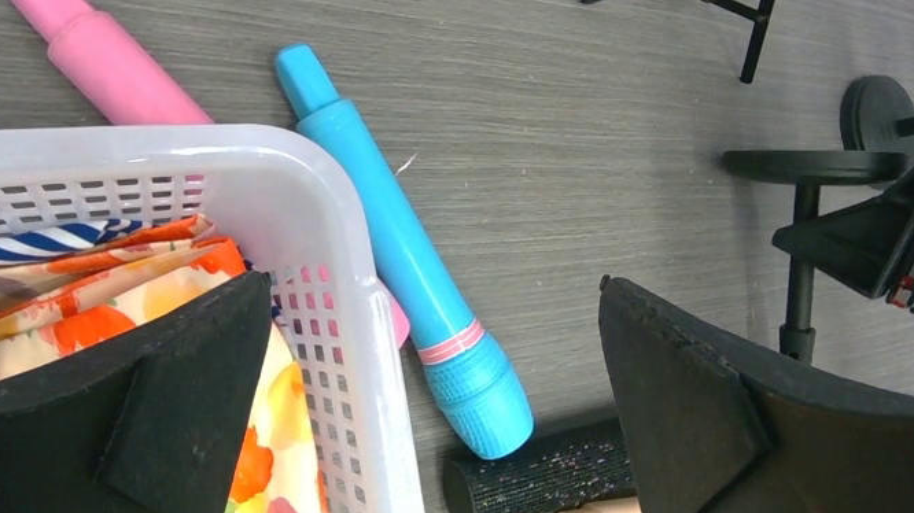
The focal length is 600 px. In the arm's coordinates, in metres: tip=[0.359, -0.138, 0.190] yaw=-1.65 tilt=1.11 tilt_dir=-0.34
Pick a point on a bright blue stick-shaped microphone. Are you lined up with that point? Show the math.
Bright blue stick-shaped microphone: pixel (397, 250)
Spot straight below the gripper: (344, 292)
Error right in the picture ≈ 0.048 m
Error up in the picture ≈ 0.024 m
Picture right, in the arm's axes = (cos(yaw), sin(yaw)) = (cos(-1.65), sin(-1.65)) = (-0.079, -0.997)
Picture up, in the arm's axes = (-sin(yaw), cos(yaw)) = (0.997, -0.079)
Move = error right × picture right + error up × picture up = 0.048 × (-0.079, -0.997) + 0.024 × (0.997, -0.079) = (0.020, -0.050) m
New position = tip + move = (0.359, -0.138) + (0.020, -0.050) = (0.379, -0.188) m
Distance to move = √(0.020² + (-0.050)²) = 0.054 m
Lined up (within 0.02 m)? 0.054 ≥ 0.02, so no
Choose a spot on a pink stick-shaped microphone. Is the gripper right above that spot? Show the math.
Pink stick-shaped microphone: pixel (102, 51)
Spot straight below the gripper: (344, 292)
Error right in the picture ≈ -0.087 m
Error up in the picture ≈ 0.100 m
Picture right, in the arm's axes = (cos(yaw), sin(yaw)) = (cos(-1.65), sin(-1.65)) = (-0.079, -0.997)
Picture up, in the arm's axes = (-sin(yaw), cos(yaw)) = (0.997, -0.079)
Move = error right × picture right + error up × picture up = -0.087 × (-0.079, -0.997) + 0.100 × (0.997, -0.079) = (0.107, 0.079) m
New position = tip + move = (0.359, -0.138) + (0.107, 0.079) = (0.466, -0.059) m
Distance to move = √(0.107² + 0.079²) = 0.133 m
Lined up (within 0.02 m)? 0.133 ≥ 0.02, so no
